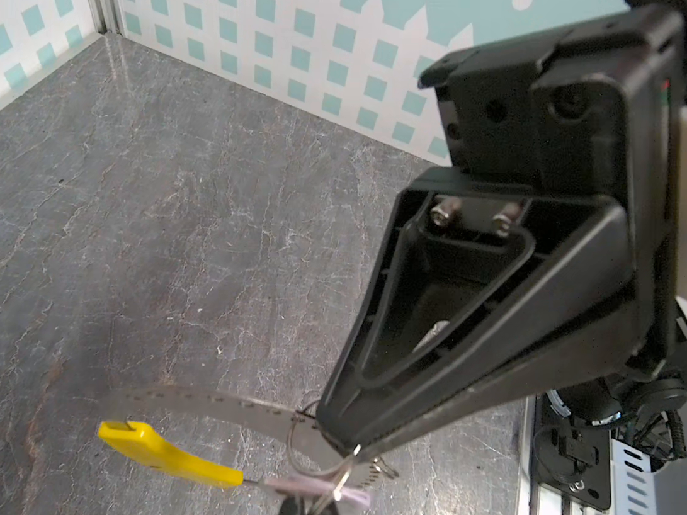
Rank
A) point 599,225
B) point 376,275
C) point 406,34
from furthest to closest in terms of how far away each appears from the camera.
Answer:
point 406,34 > point 376,275 > point 599,225

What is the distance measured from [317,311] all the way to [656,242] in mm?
359

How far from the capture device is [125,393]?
35.7 centimetres

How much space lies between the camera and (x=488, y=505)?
0.376 metres

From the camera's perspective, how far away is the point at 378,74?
24.66 inches

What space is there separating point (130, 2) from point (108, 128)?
26.0 centimetres

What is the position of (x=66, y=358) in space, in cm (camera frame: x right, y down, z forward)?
(-25.6, 8.7, 36.2)

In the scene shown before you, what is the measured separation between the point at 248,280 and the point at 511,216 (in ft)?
1.220

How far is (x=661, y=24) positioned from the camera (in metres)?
0.097

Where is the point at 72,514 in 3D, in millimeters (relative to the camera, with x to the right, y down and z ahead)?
(-210, 186, 298)

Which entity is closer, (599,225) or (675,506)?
(599,225)

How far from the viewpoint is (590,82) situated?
3.65 inches

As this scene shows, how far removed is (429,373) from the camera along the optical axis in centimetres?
9.9

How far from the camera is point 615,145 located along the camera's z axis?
0.316 feet

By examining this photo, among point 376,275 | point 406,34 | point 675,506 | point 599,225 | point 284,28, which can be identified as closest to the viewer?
point 599,225

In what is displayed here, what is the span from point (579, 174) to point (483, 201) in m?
0.024

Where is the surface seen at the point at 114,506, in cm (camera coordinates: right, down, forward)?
(-18.2, 18.4, 30.8)

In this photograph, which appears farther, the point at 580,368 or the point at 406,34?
the point at 406,34

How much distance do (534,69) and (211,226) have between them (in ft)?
1.405

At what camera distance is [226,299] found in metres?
0.433

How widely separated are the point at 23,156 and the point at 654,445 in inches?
29.70

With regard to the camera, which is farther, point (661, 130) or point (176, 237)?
point (176, 237)

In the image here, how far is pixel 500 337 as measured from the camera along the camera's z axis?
9.9cm
